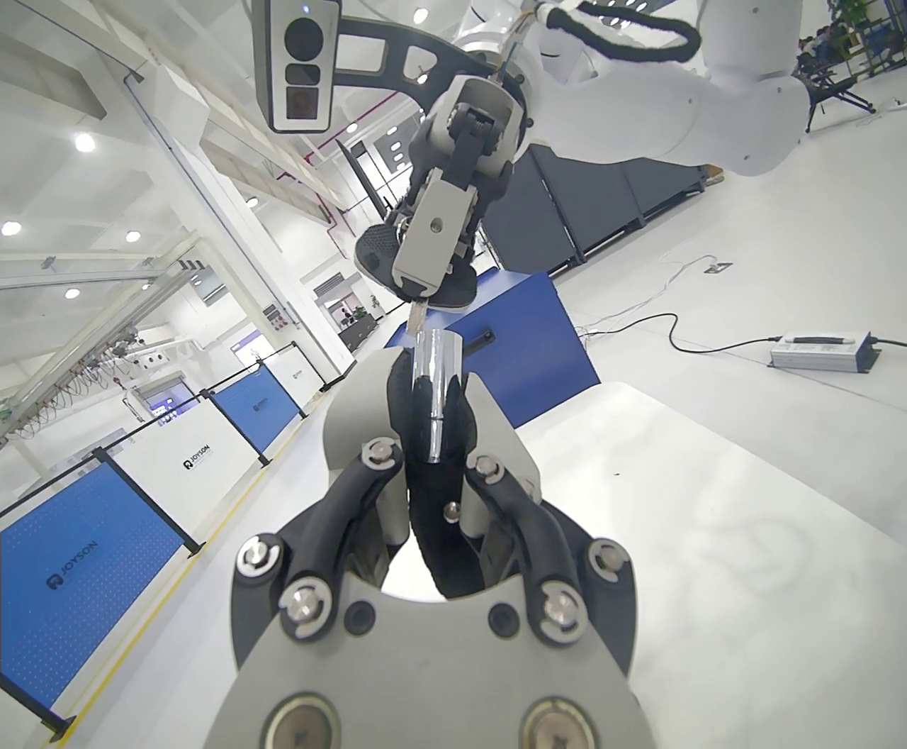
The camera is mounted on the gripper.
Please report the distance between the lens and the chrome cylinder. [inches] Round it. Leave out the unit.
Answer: 5
